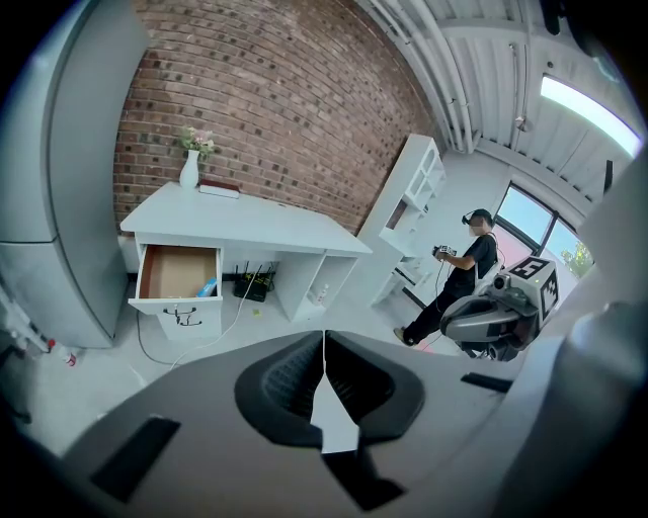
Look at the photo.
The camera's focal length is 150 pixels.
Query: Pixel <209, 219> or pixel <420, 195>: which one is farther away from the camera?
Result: pixel <420, 195>
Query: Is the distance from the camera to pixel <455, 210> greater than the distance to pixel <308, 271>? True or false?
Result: true
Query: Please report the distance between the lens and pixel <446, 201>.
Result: 239 cm
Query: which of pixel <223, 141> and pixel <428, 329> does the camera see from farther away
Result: pixel <428, 329>
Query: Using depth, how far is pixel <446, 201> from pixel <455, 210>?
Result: 25 cm
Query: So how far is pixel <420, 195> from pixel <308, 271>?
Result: 216 cm
